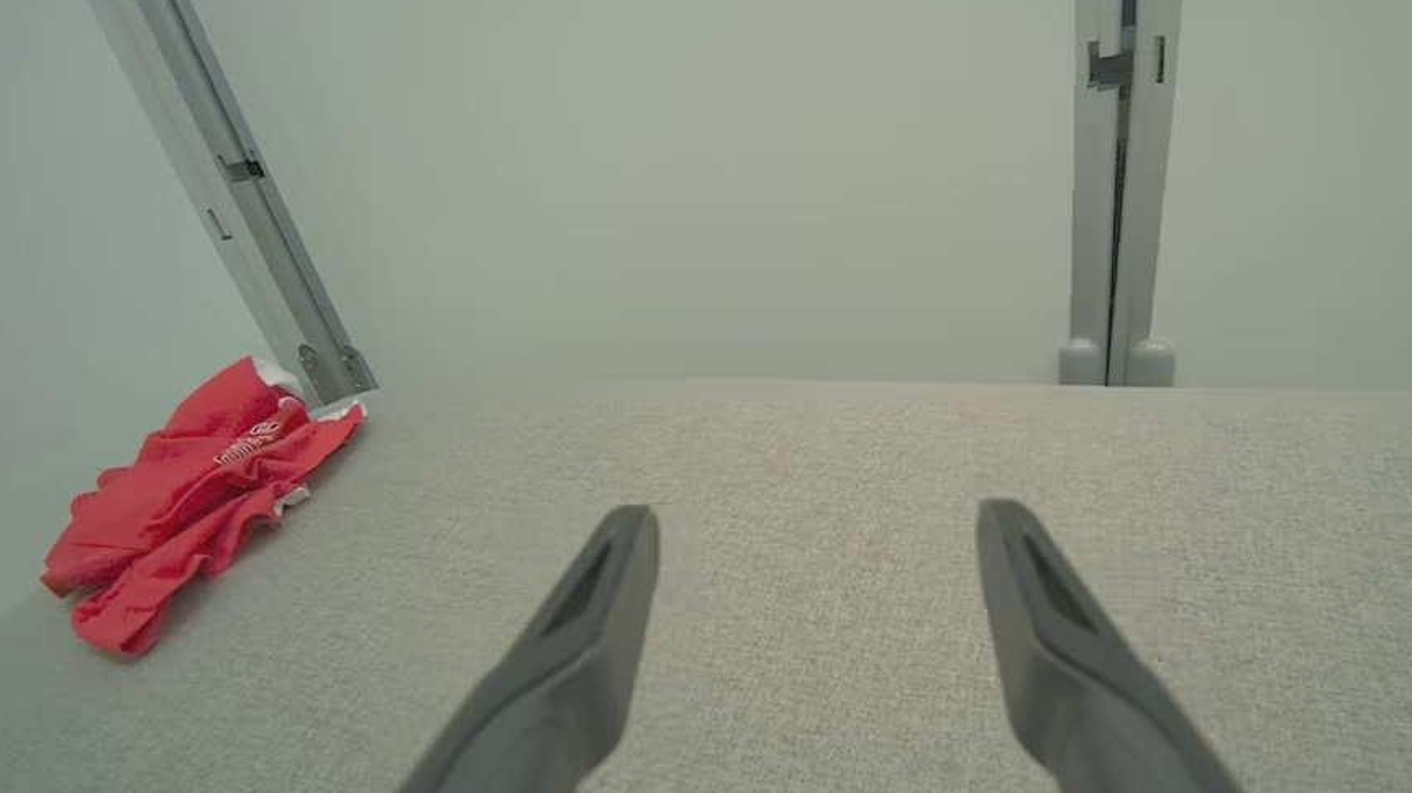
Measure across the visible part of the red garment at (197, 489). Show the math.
Physical span ≈ 18.1 cm
Opposite edges: (72, 611), (295, 395)
Span in pixels = √((295 - 72)² + (611 - 395)²) = 310 px
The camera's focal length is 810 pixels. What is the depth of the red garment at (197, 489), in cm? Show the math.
Distance = focal length · physical span / span in pixels = 810 · 18.1 / 310 = 47.3 cm
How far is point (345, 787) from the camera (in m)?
0.298
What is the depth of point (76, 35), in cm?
76.6
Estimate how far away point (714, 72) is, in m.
0.763
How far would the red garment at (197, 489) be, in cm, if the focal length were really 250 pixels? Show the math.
Distance = focal length · physical span / span in pixels = 250 · 18.1 / 310 = 14.6 cm
